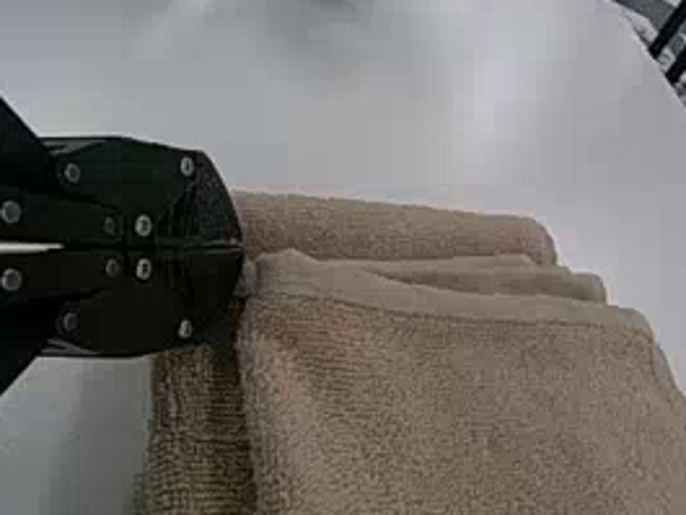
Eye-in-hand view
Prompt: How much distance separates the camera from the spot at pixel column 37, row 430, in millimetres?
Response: roughly 180 millimetres

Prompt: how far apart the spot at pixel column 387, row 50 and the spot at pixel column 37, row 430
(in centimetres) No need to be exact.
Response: roughly 34 centimetres

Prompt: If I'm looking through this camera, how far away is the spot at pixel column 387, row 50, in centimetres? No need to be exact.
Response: roughly 42 centimetres

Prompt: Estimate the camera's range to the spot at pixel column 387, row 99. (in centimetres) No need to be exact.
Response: roughly 37 centimetres

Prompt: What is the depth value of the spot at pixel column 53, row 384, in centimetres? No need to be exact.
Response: roughly 19 centimetres

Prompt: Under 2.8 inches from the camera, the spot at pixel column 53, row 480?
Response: no

